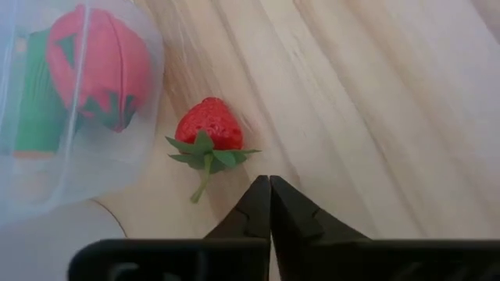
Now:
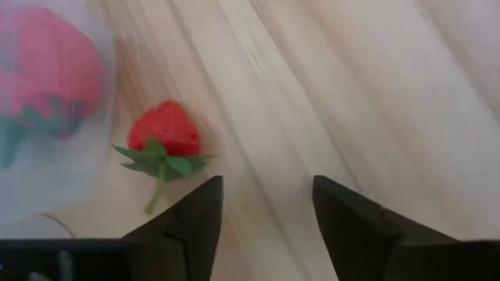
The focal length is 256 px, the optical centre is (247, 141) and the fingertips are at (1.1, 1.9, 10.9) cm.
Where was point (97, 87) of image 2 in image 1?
[146, 83]
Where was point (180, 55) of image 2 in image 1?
[223, 55]
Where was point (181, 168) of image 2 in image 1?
[226, 161]
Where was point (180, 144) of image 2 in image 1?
[225, 138]
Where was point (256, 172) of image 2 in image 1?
[293, 166]
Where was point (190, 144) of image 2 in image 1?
[233, 139]
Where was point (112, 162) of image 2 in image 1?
[157, 153]
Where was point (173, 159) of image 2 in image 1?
[219, 153]
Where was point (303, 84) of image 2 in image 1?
[343, 81]
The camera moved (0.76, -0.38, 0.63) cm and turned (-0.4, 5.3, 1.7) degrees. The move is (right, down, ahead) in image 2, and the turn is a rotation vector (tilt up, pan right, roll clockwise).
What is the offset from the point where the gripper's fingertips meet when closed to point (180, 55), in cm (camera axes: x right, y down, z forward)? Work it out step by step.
Match in image 1: (223, 55)
Lens distortion: small
Corrected for the turn = (223, 55) rotated by (0.4, -5.3, -1.7) degrees = (196, 53)
Disparity in x = 196 - 180 = 16 px
Pixels from centre = 196 - 247 = -51 px
Depth = (focal length * move right - pixels from centre * move ahead) / disparity = (256 * 0.76 - (-51) * 0.63) / 16 = (194.56 - (-32.13)) / 16 = 226.69 / 16 = 14.2 cm
Right of the camera = (x - centre x) * depth / focal length = (180 - 247) * 14.2 / 256 = -3.7 cm
Down from the camera = (y - centre y) * depth / focal length = (55 - 141) * 14.2 / 256 = -4.8 cm
From the fingertips = (right, down, depth) - fingertips = (-3.7, -4.8, 14.2) - (1.1, 1.9, 10.9) = (-4.8, -6.7, 3.3) cm
Between the fingers? no
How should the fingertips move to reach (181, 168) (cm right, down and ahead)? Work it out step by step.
Match in image 1: (226, 161)
Lens distortion: small
Corrected for the turn = (226, 161) rotated by (0.4, -5.3, -1.7) degrees = (203, 160)
Disparity in x = 203 - 181 = 22 px
Pixels from centre = 203 - 247 = -44 px
Depth = (focal length * move right - pixels from centre * move ahead) / disparity = (256 * 0.76 - (-44) * 0.63) / 22 = (194.56 - (-27.72)) / 22 = 222.28 / 22 = 10.1 cm
Right of the camera = (x - centre x) * depth / focal length = (181 - 247) * 10.1 / 256 = -2.6 cm
Down from the camera = (y - centre y) * depth / focal length = (168 - 141) * 10.1 / 256 = 1.1 cm
From the fingertips = (right, down, depth) - fingertips = (-2.6, 1.1, 10.1) - (1.1, 1.9, 10.9) = (-3.7, -0.8, -0.8) cm
Between the fingers? maybe
